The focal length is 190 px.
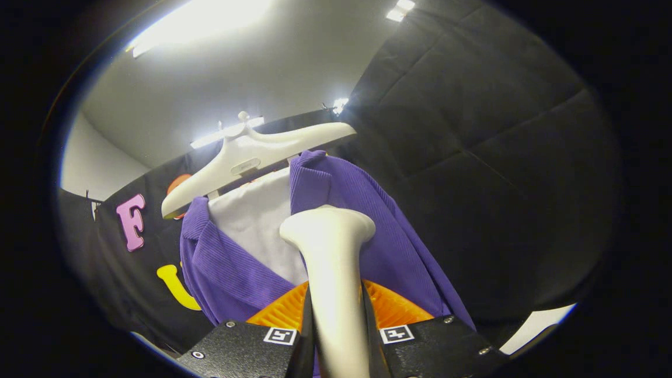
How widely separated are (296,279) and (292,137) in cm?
26.3

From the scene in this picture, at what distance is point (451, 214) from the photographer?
0.617 metres

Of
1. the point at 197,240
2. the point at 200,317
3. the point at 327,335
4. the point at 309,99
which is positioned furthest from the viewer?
the point at 309,99

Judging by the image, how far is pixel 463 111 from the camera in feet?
1.464

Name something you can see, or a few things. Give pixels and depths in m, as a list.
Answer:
- steamer [331,284]: 0.107 m
- purple garment [390,243]: 0.249 m

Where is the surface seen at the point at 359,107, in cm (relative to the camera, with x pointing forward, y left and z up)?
(100.2, -13.3, 53.9)

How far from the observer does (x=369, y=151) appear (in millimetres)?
1031

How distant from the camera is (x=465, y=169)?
52.1cm

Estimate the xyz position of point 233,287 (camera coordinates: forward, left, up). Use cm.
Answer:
(18.0, 12.7, -13.6)

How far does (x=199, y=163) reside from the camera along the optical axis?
0.858m

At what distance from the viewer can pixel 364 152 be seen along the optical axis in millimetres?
1074

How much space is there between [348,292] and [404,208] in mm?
840

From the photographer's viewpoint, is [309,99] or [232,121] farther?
[309,99]

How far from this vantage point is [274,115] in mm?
2779

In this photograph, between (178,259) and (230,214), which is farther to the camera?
(178,259)

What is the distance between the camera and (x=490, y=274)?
46.3cm

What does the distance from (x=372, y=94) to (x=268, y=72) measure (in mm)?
1755

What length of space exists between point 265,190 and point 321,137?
0.492 feet
